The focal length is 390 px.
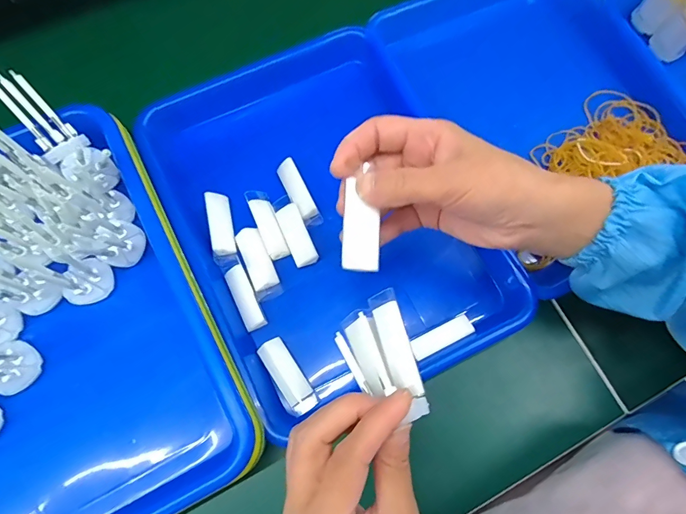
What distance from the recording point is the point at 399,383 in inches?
8.22

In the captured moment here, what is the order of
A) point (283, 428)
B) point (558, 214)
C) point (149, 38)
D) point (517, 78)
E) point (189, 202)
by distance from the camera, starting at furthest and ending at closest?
point (149, 38)
point (517, 78)
point (189, 202)
point (283, 428)
point (558, 214)

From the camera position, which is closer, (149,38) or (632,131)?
(632,131)

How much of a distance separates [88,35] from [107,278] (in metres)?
0.587

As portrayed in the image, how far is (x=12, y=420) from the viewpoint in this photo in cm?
30.2

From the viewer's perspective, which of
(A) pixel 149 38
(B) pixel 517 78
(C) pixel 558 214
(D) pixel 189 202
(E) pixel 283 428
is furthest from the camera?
(A) pixel 149 38

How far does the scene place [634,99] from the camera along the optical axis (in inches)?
16.05

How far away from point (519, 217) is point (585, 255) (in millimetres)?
60

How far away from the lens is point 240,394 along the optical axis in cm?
27.9

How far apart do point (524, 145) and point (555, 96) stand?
0.209 feet

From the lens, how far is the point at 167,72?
2.706 feet

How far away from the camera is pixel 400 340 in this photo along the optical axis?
0.220 meters

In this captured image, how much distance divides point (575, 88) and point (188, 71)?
71.0cm

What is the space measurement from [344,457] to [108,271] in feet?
0.831

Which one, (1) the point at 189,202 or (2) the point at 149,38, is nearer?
(1) the point at 189,202

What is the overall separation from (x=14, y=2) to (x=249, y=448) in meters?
0.711

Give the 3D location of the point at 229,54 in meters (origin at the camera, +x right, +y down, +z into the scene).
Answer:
(-0.220, -0.402, 0.857)

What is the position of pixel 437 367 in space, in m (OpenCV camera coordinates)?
(0.078, 0.092, 0.307)

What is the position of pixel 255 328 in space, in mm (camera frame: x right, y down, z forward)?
(-70, 62, 330)

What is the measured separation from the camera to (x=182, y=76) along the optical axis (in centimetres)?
84.0

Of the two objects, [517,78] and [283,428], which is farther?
[517,78]

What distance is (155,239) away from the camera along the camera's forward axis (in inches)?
12.48

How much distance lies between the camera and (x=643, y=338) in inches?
12.41
